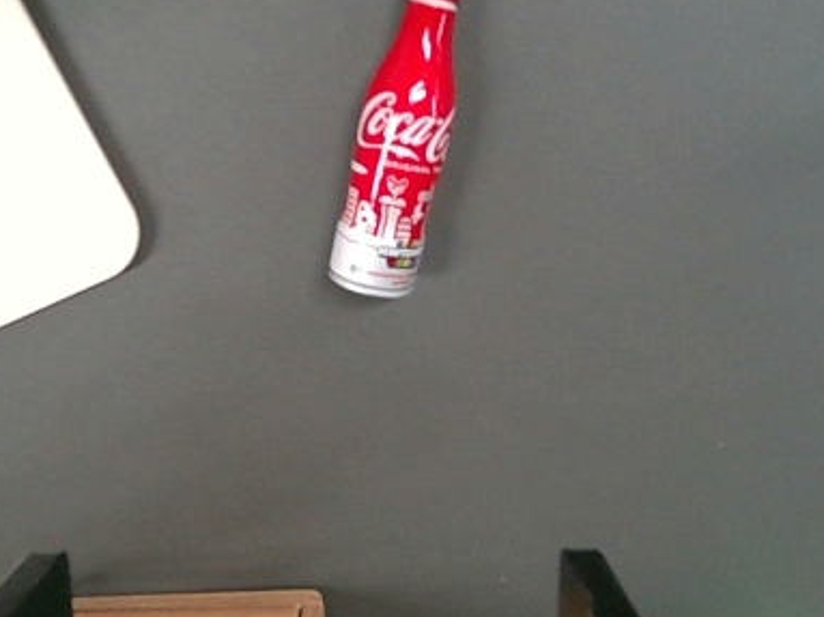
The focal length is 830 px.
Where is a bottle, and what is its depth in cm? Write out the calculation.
Location: (407, 110)
Edges: (361, 118), (449, 138)
Apparent size = √((449 − 361)² + (138 − 118)²) = 90 px
Physical size ≈ 5.0 cm
Distance from the camera = focal length × physical size ÷ apparent size = 830 × 5.0 ÷ 90 = 46.1 cm
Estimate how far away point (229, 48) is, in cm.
48.9
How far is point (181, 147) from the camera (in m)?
0.507
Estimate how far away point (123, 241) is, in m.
0.520
